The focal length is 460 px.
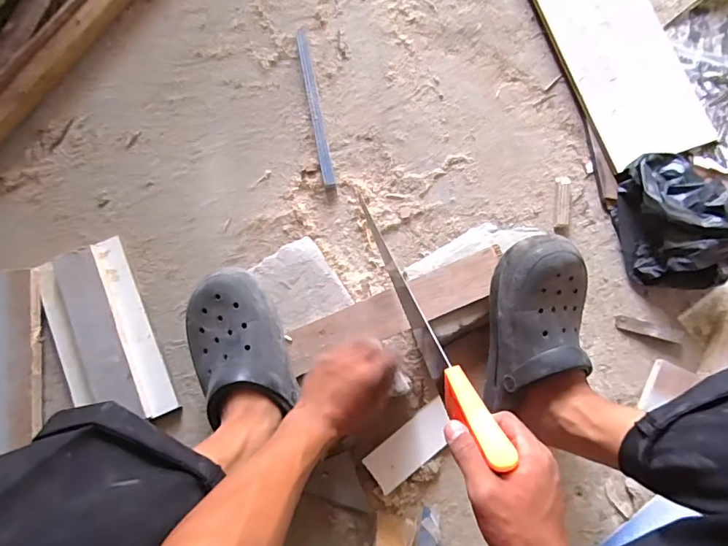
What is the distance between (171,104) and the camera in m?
0.736

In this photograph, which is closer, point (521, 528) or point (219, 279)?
point (521, 528)

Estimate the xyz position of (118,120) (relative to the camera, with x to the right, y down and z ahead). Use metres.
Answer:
(-0.391, -0.242, 0.733)

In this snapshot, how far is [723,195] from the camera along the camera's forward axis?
0.607m

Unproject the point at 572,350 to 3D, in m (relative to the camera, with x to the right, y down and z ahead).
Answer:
(0.243, 0.090, 0.534)

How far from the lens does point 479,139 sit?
0.719m

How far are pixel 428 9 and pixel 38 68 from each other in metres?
0.632

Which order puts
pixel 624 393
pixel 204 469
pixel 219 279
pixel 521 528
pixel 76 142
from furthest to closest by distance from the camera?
pixel 76 142
pixel 624 393
pixel 219 279
pixel 204 469
pixel 521 528

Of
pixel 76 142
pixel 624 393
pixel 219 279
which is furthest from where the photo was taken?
pixel 76 142

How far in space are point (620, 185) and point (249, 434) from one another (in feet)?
1.990

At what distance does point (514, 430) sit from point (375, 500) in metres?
0.342

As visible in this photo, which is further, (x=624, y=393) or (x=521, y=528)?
(x=624, y=393)

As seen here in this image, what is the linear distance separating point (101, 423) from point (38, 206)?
497 millimetres

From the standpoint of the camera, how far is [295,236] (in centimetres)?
69.8

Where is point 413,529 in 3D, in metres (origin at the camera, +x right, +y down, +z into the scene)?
(0.066, 0.345, 0.619)

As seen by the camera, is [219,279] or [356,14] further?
[356,14]

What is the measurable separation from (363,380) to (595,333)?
0.384 m

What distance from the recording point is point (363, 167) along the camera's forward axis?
717 millimetres

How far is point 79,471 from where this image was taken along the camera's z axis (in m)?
0.346

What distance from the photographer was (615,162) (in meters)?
0.687

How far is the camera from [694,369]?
0.654m

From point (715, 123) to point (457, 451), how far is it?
0.700m

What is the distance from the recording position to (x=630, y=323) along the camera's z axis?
2.189 feet
